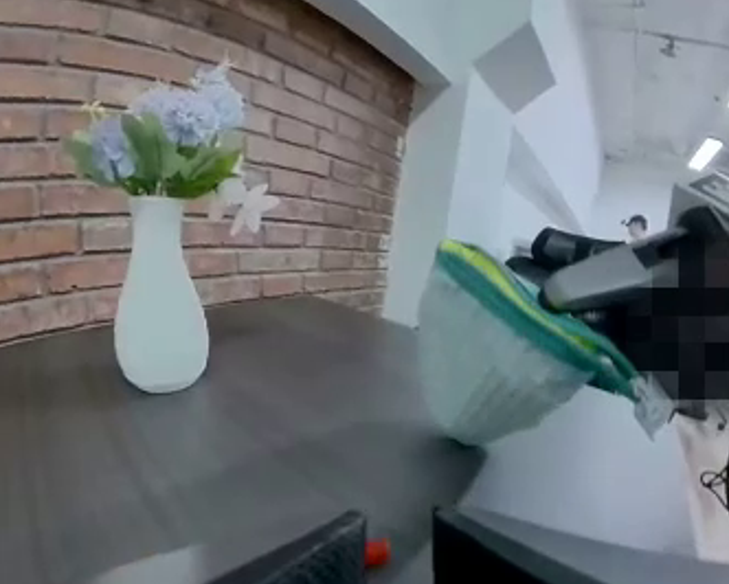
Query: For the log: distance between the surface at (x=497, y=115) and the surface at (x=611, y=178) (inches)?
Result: around 175.0 in
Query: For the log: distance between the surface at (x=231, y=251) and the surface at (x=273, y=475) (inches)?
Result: around 21.5 in
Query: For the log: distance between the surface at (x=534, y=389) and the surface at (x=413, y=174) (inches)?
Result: around 37.5 in
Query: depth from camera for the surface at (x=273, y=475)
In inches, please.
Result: around 9.0 in
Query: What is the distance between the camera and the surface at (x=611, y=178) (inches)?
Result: around 160.4 in
